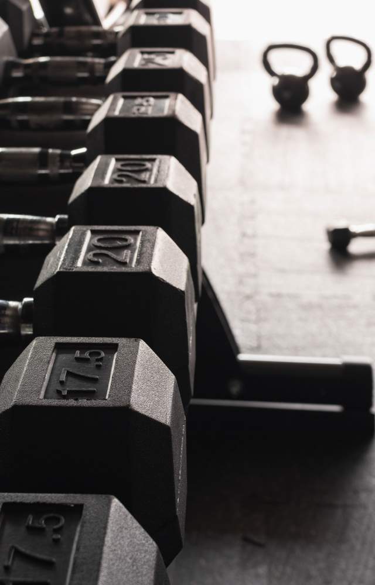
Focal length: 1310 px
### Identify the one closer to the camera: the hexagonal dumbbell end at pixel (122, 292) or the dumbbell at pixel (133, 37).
The hexagonal dumbbell end

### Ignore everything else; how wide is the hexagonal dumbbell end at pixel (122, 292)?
~0.17 metres

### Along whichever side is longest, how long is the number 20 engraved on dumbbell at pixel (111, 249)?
~0.06 metres

